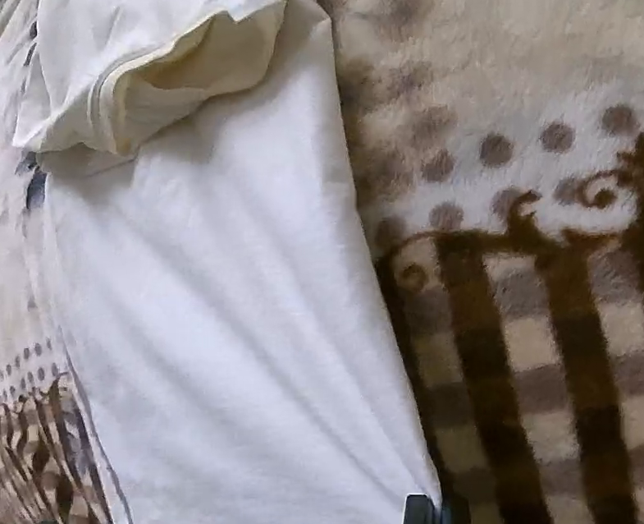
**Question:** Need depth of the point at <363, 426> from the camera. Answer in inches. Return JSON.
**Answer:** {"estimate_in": 6.5}

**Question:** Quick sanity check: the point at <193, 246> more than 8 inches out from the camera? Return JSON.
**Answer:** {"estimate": true}

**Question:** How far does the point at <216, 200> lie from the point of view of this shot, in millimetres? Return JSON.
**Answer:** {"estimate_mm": 232}

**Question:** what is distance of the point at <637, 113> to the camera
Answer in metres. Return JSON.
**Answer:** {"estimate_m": 0.140}

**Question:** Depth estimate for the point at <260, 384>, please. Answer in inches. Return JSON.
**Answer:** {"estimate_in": 8.0}

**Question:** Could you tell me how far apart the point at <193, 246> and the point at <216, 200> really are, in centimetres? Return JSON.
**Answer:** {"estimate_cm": 2.5}

